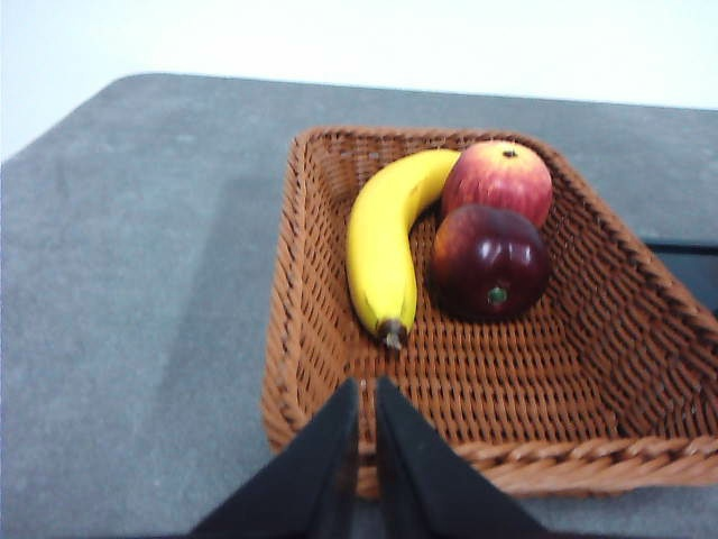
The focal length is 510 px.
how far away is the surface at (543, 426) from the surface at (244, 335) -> 6.3 inches
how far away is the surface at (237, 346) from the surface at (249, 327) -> 0.6 inches
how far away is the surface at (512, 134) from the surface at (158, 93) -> 16.8 inches
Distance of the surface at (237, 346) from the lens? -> 10.8 inches
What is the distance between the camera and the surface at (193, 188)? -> 16.4 inches
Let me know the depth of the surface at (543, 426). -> 9.4 inches
